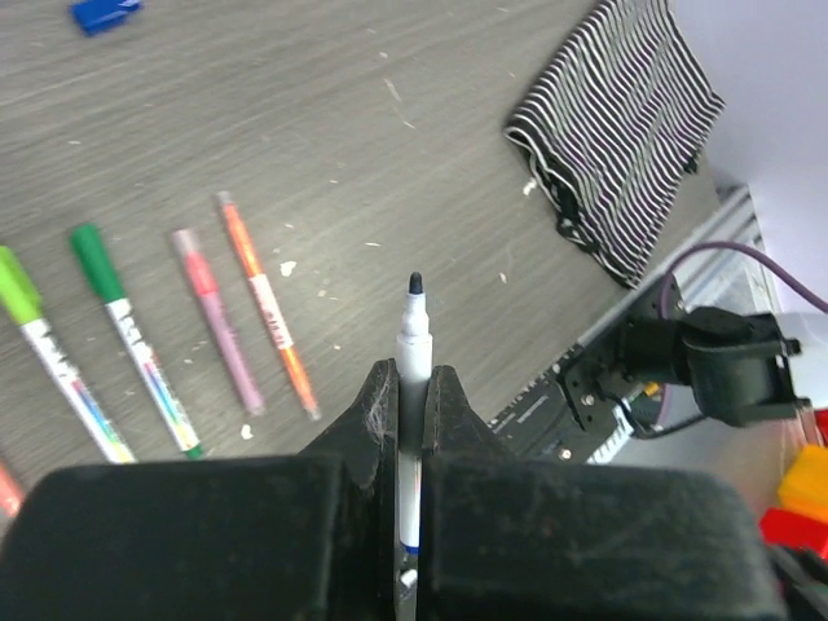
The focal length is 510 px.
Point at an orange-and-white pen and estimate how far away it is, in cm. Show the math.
Location: (260, 283)
Opposite edges: (223, 192), (314, 419)
Size in pixels = √((314 - 223)² + (419 - 192)²) = 245 px
Physical size ≈ 15.5 cm
Distance from the camera = focal length × physical size / size in pixels = 510 × 15.5 / 245 = 32.3 cm
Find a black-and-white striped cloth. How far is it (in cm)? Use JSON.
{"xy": [611, 126], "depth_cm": 48.3}
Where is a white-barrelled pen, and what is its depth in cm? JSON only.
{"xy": [415, 343], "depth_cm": 12.3}
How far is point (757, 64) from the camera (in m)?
0.561
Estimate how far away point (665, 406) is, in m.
0.556
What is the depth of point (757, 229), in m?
0.667
